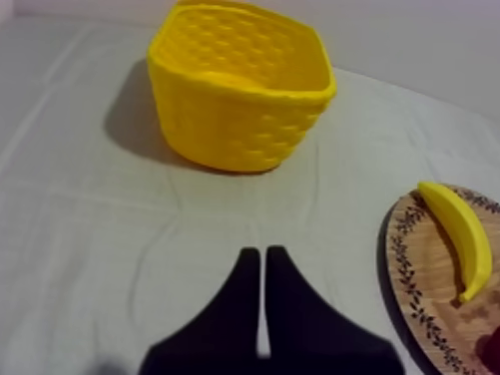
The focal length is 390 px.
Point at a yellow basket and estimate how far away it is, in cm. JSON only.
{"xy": [240, 69], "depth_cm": 54.1}
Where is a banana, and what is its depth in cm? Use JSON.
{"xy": [454, 212], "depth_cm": 41.0}
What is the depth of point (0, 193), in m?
0.32
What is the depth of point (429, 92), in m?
0.71
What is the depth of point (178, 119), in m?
0.37
